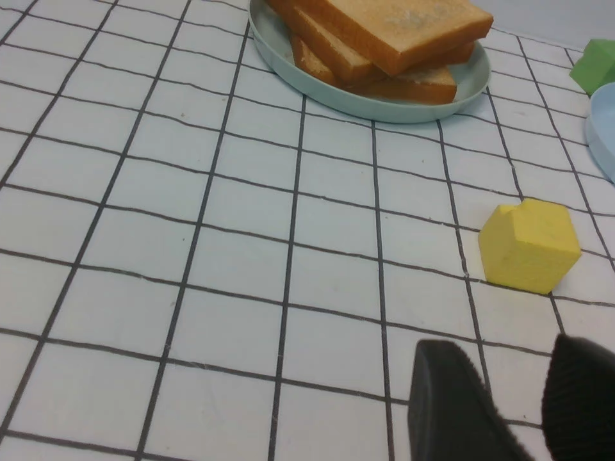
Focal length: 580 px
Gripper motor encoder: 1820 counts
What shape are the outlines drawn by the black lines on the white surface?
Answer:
Squares in a grid
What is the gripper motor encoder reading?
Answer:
The gripper motor encoder reads 1820 counts.
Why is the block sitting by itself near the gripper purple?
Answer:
The block near the gripper is yellow, not purple.
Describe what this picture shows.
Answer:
A dark gripper reaches over a white surface with a black grid, where there is a yellow block, a pale dish holding slices of what looks like bread, and a green object and part of a light blue item at the right edge.
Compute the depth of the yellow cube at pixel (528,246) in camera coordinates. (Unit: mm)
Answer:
approx. 293 millimetres
